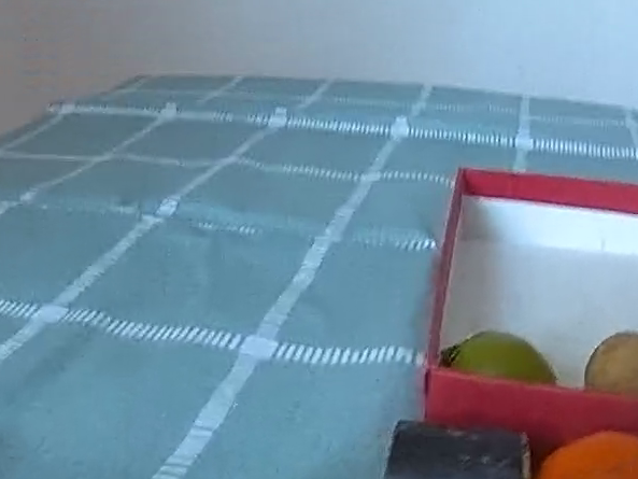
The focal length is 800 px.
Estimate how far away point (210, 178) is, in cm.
44.7
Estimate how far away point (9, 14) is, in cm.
83.2
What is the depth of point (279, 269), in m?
0.345
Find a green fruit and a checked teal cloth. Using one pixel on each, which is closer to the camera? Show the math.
Green fruit: pixel (490, 354), depth ~ 22.1 cm
Checked teal cloth: pixel (167, 292), depth ~ 32.3 cm
Compare the depths: 22.1 < 32.3
Answer: green fruit
